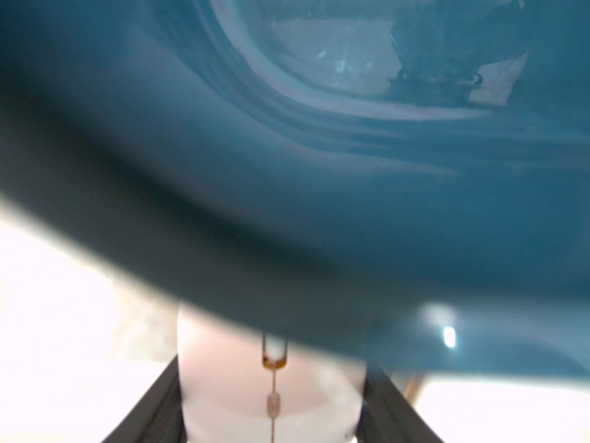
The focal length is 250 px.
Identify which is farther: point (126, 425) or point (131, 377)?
point (131, 377)

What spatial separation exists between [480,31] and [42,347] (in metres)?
0.169

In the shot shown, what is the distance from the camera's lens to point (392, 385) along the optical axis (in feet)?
0.229

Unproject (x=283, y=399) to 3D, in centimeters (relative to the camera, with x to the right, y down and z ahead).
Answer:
(-0.3, 4.3, 6.6)

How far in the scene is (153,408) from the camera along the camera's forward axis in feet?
0.192

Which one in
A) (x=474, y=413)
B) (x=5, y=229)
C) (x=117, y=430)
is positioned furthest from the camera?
(x=474, y=413)

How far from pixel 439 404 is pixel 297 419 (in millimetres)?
86

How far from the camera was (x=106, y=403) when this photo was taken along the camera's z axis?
0.100 meters

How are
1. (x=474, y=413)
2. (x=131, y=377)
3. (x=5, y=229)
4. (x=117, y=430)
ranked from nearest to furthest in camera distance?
(x=117, y=430), (x=5, y=229), (x=131, y=377), (x=474, y=413)

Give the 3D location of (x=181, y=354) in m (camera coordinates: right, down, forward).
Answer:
(-0.030, 0.033, 0.065)

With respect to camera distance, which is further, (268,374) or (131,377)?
(131,377)

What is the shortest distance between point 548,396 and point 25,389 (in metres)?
0.223

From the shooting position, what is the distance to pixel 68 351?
8.9 centimetres

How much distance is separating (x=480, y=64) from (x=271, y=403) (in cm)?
10.1

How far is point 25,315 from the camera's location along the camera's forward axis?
82 millimetres

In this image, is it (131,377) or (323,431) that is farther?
(131,377)

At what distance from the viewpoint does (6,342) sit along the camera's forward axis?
0.279ft

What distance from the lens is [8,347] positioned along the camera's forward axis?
0.086m

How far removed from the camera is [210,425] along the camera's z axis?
2.64 inches

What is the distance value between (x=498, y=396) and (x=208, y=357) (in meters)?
0.132

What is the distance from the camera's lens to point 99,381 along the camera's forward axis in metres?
0.095

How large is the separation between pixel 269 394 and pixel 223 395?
12 millimetres

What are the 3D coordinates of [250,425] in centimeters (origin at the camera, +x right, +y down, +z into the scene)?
(-1.2, 5.0, 6.7)
